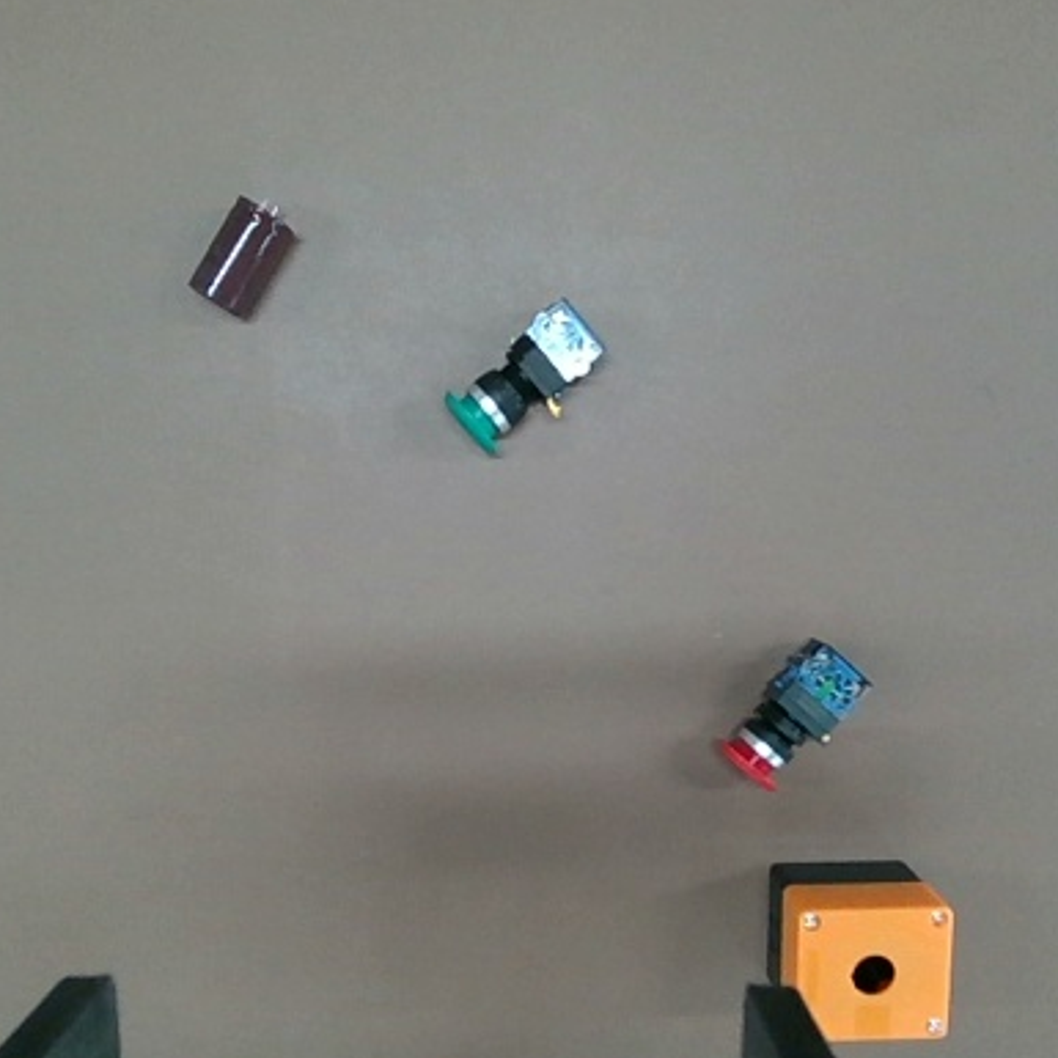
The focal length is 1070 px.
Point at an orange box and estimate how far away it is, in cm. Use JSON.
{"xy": [861, 930], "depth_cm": 53.1}
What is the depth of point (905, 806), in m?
0.578
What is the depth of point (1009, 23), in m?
0.516
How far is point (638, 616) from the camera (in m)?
0.563
